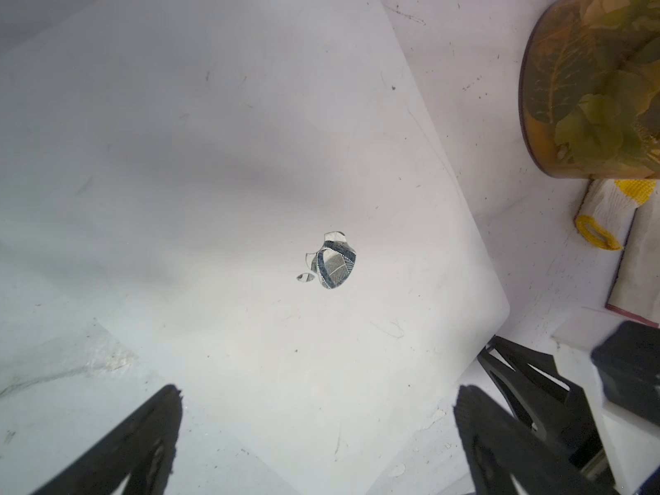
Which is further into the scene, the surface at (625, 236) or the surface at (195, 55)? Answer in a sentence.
For the surface at (625, 236) versus the surface at (195, 55), the deeper object is the surface at (625, 236).

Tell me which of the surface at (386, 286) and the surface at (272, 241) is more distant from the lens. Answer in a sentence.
Looking at the surface at (386, 286) and the surface at (272, 241), the one further back is the surface at (386, 286).

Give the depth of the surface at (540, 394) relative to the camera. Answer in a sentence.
Relative to the camera, the surface at (540, 394) sits at a depth of 19.6 cm.

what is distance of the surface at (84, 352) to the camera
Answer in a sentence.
The z-distance from the camera to the surface at (84, 352) is 13.2 cm.

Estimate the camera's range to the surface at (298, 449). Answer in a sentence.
From the viewpoint of this photo, the surface at (298, 449) is 18.8 cm away.

